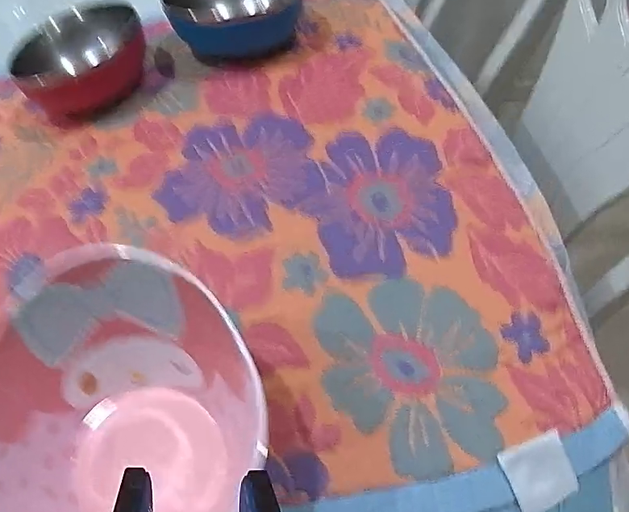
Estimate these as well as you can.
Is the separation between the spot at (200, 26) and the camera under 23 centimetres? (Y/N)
N.
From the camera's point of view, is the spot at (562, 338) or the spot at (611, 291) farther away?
The spot at (611, 291).
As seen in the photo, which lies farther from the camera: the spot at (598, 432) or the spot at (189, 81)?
The spot at (189, 81).
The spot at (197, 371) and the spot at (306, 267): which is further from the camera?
The spot at (306, 267).
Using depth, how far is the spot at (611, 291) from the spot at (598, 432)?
29.9 centimetres.
